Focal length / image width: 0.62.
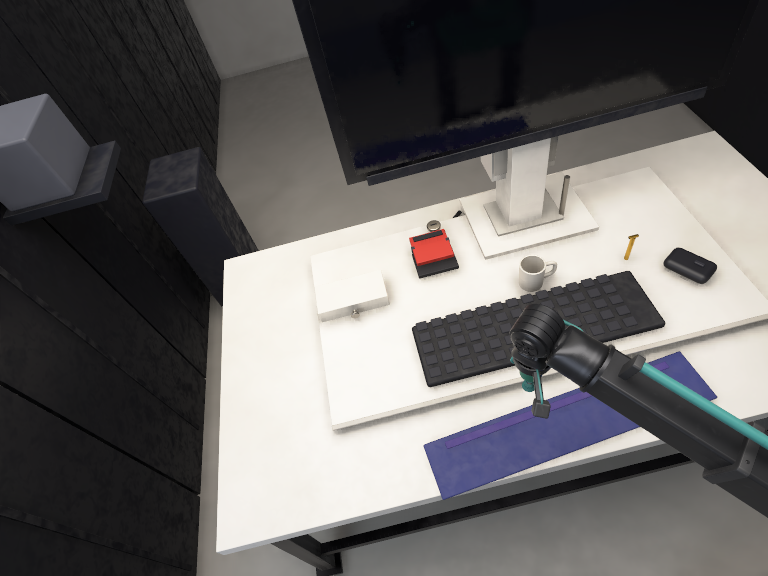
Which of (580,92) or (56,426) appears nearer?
(580,92)

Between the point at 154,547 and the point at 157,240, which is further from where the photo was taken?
the point at 157,240

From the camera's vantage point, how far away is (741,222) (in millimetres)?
1362

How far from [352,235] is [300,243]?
179mm

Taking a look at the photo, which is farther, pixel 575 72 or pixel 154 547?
pixel 154 547

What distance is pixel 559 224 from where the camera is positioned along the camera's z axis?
1416mm

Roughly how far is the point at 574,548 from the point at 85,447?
1.55m

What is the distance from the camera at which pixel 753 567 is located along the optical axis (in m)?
1.48

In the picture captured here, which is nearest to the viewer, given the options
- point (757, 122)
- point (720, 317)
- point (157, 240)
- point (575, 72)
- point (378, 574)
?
point (575, 72)

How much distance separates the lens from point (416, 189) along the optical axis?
9.162 feet

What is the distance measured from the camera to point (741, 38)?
1.08 metres

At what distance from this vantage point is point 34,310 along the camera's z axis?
1297 mm

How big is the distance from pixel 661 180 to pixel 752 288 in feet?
1.42

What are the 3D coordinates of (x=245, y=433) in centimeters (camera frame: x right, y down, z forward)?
(-35.4, 37.2, 123.1)

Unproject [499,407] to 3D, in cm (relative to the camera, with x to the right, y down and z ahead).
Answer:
(27.8, 28.8, 115.8)

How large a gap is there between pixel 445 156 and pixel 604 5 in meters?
0.43

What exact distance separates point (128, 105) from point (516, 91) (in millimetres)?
1873

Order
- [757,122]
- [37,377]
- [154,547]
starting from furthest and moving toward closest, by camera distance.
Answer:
[757,122] → [154,547] → [37,377]

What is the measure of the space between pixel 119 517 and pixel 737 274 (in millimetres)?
1838

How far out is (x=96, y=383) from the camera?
1.47 m

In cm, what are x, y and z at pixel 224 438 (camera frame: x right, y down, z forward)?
(-40.9, 38.5, 123.3)

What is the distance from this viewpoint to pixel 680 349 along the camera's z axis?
1.17 meters

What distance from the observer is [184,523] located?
1751 millimetres
